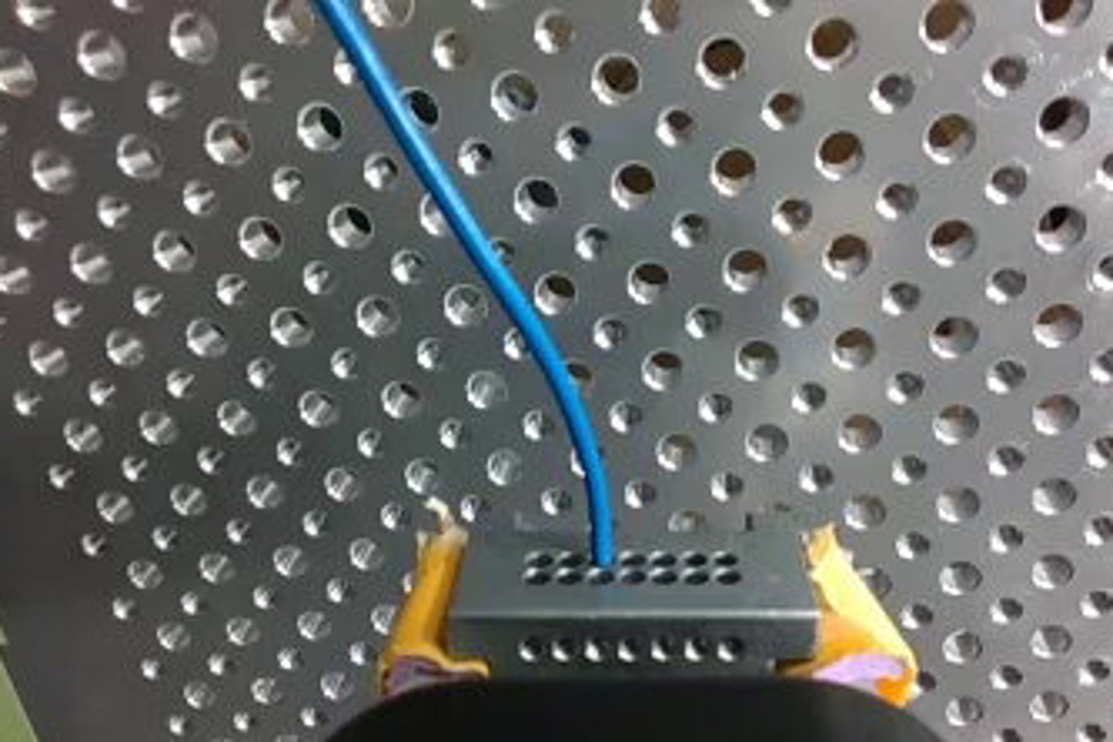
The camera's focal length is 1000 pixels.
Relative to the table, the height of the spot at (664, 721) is 13.9 centimetres.
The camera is 19.9 centimetres above the table.
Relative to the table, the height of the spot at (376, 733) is 14.1 centimetres.
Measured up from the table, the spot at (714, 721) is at 13.9 centimetres.
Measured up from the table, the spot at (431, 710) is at 14.0 centimetres.
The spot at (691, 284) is 0.0 centimetres above the table.
